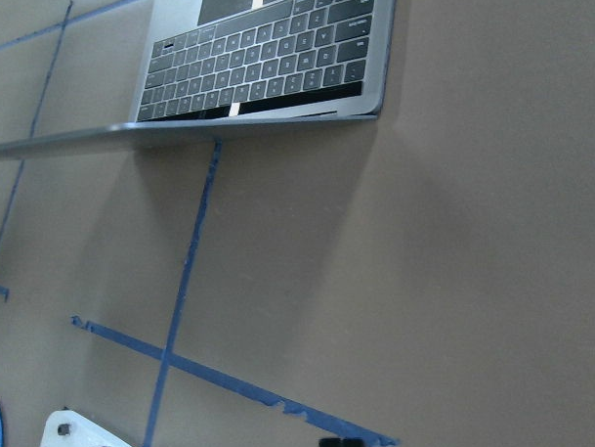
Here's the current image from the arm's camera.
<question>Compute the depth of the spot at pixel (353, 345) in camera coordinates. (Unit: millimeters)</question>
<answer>296 millimeters</answer>
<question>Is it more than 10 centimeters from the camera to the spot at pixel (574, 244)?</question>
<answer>yep</answer>
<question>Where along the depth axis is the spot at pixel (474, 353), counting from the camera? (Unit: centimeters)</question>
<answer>25 centimeters</answer>
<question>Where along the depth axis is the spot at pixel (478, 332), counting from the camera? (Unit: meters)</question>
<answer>0.25 meters</answer>
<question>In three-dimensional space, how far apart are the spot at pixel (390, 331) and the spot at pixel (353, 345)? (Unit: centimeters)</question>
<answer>3 centimeters</answer>
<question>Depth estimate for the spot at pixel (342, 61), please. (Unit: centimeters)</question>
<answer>35 centimeters</answer>
